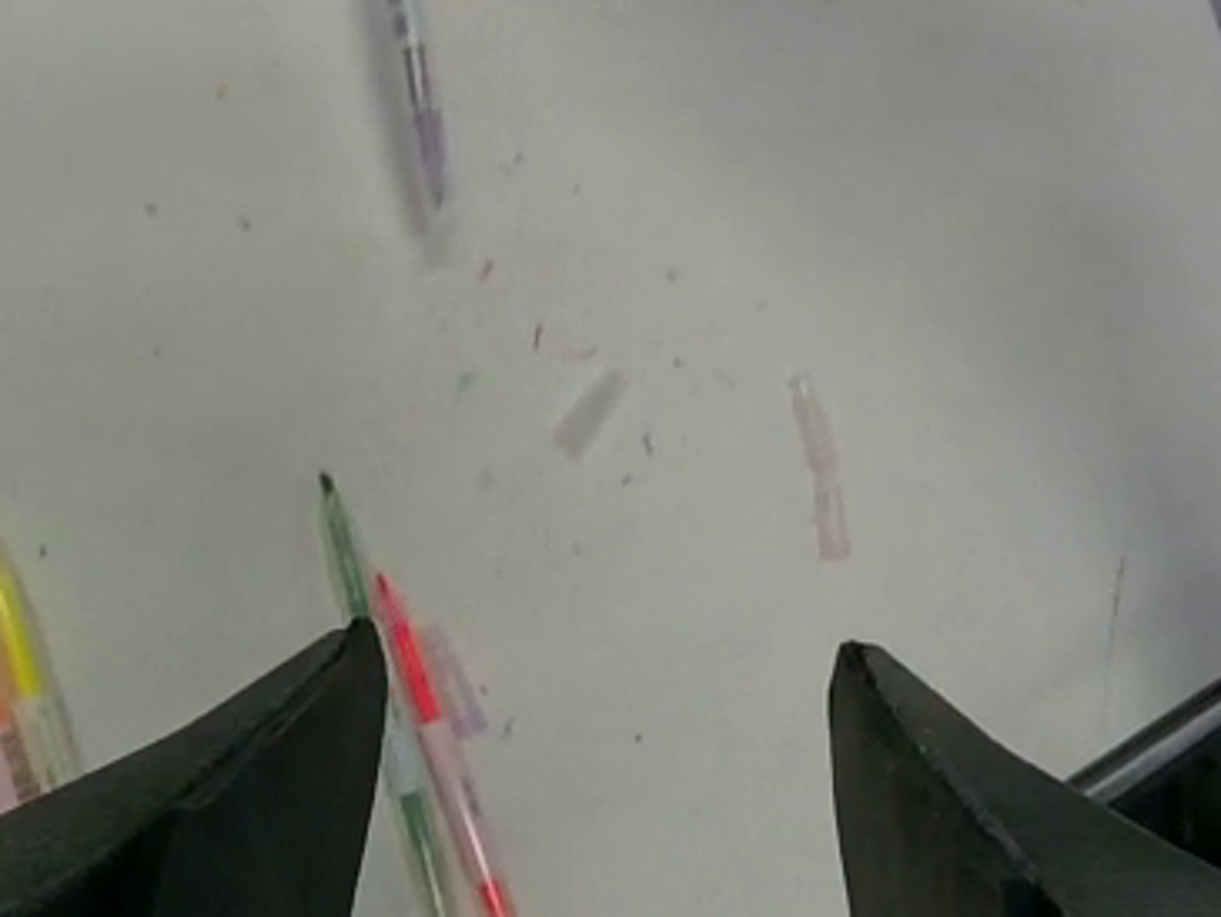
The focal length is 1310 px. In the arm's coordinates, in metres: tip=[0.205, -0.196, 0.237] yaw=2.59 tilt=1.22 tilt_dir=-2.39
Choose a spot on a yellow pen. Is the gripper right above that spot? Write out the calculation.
Yellow pen: at (35, 701)
Going straight down, the gripper lands at: (102, 756)
Offset right in the picture: about -0.018 m
Offset up in the picture: about 0.012 m
Picture right, in the arm's axes = (cos(yaw), sin(yaw)) = (cos(2.59), sin(2.59)) = (-0.852, 0.524)
Picture up, in the arm's axes = (-sin(yaw), cos(yaw)) = (-0.524, -0.852)
Move = offset right * picture right + offset up * picture up = -0.018 * (-0.852, 0.524) + 0.012 * (-0.524, -0.852) = (0.009, -0.020) m
Goal = tip + move = (0.205, -0.196) + (0.009, -0.020) = (0.214, -0.216) m
Distance to move = sqrt(0.009^2 + (-0.020)^2) = 0.022 m
Lined up (within 0.02 m)? 0.022 >= 0.02, so no
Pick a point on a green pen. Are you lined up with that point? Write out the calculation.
Green pen: at (419, 868)
Going straight down, the gripper lands at: (102, 756)
Offset right in the picture: about 0.090 m
Offset up in the picture: about -0.026 m
Picture right, in the arm's axes = (cos(yaw), sin(yaw)) = (cos(2.59), sin(2.59)) = (-0.852, 0.524)
Picture up, in the arm's axes = (-sin(yaw), cos(yaw)) = (-0.524, -0.852)
Move = offset right * picture right + offset up * picture up = 0.090 * (-0.852, 0.524) + (-0.026) * (-0.524, -0.852) = (-0.063, 0.069) m
Goal = tip + move = (0.205, -0.196) + (-0.063, 0.069) = (0.142, -0.127) m
Distance to move = sqrt((-0.063)^2 + 0.069^2) = 0.093 m
Lined up (within 0.02 m)? 0.093 >= 0.02, so no
